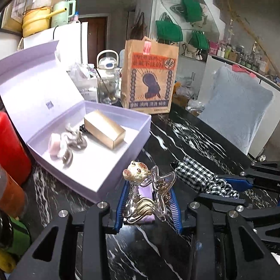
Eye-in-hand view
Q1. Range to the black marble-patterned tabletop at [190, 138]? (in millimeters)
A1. 351

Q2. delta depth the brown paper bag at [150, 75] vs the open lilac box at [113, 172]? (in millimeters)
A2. 151

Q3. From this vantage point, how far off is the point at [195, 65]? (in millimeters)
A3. 1873

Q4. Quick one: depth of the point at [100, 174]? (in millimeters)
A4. 246

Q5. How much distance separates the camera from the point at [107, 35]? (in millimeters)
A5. 2758

